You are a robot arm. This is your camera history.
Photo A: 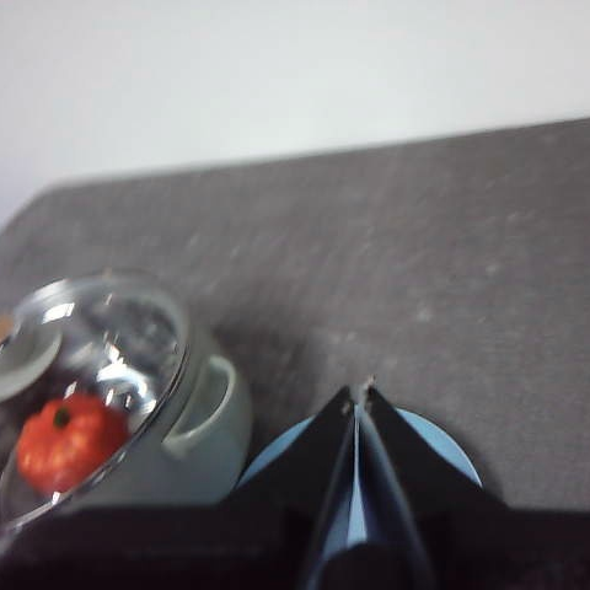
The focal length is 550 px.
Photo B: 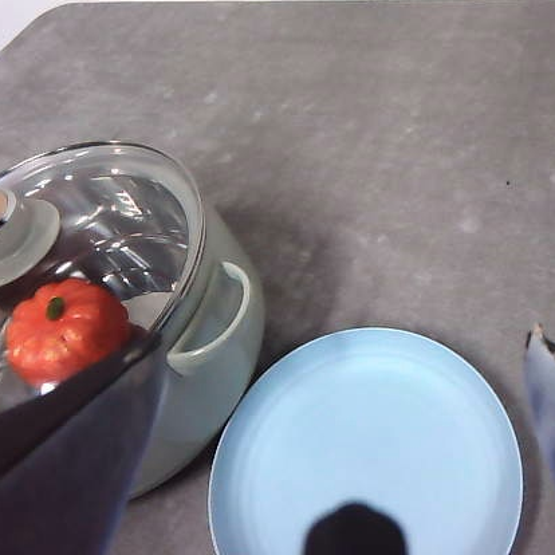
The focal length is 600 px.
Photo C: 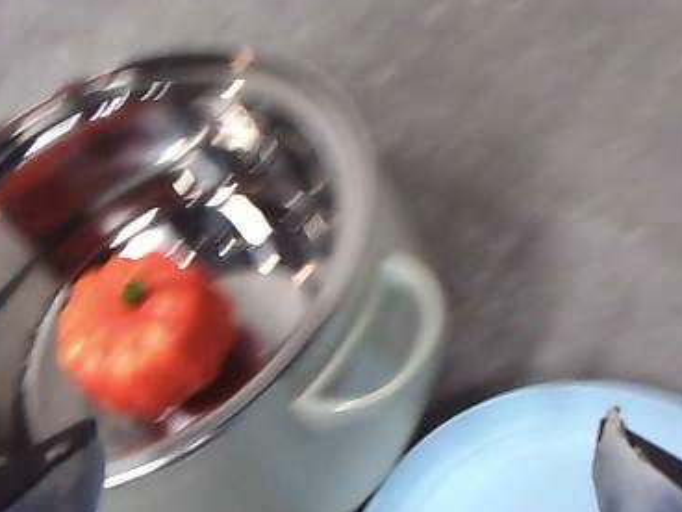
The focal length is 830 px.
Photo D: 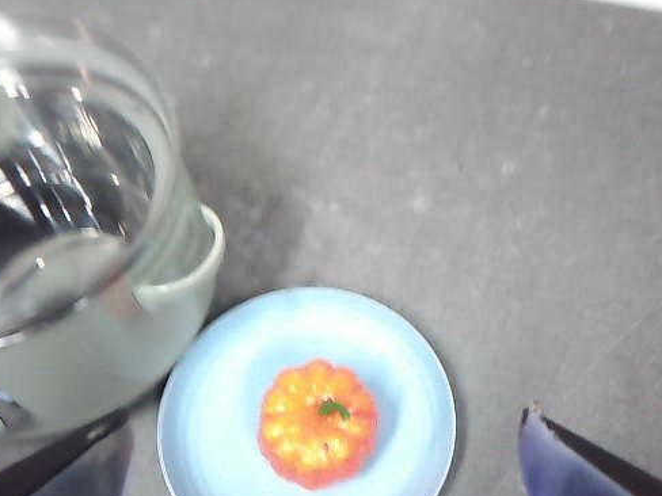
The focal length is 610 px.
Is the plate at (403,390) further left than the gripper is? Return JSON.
{"value": false}

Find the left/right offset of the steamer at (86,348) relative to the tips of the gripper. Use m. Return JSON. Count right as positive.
{"right_m": -0.138}

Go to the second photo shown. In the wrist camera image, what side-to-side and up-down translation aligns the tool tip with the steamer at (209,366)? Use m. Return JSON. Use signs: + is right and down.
{"right_m": -0.084, "down_m": 0.141}

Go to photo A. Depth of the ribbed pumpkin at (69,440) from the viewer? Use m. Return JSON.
{"value_m": 0.406}

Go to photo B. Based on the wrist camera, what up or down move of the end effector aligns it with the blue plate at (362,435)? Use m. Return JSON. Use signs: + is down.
{"down_m": 0.209}

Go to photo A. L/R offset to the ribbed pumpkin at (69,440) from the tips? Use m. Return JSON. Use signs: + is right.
{"right_m": -0.209}

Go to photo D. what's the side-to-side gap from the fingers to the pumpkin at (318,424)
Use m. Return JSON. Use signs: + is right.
{"right_m": -0.005}

